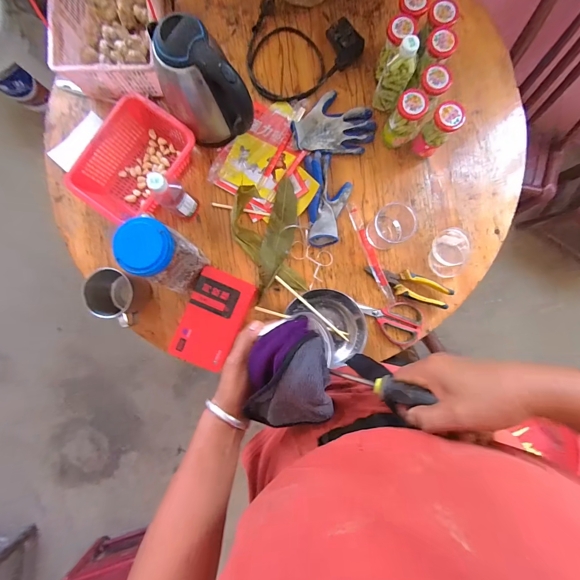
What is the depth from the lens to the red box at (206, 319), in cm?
65.2
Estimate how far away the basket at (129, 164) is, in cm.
66.5
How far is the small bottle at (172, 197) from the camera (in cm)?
61.8
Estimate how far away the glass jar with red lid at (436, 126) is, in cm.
62.9
